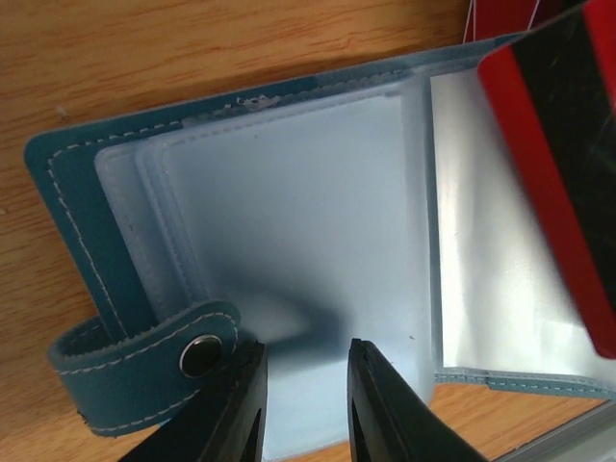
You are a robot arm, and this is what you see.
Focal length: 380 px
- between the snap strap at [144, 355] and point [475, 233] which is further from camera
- Point [475, 233]
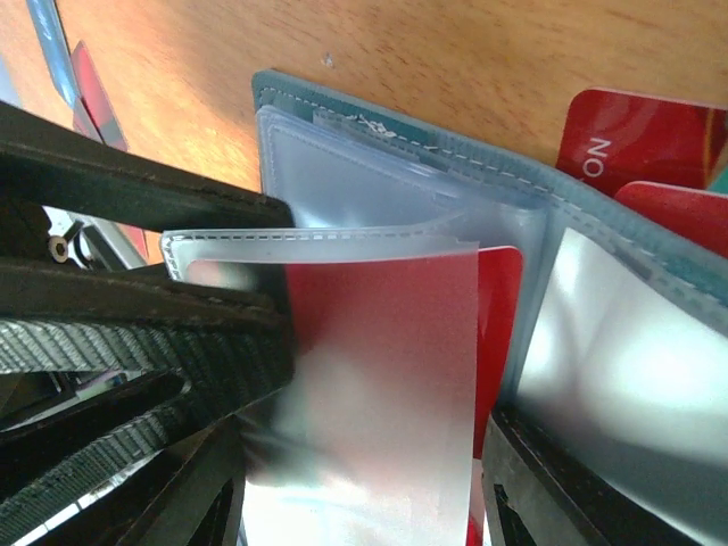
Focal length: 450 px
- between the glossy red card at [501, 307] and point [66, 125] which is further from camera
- Point [66, 125]
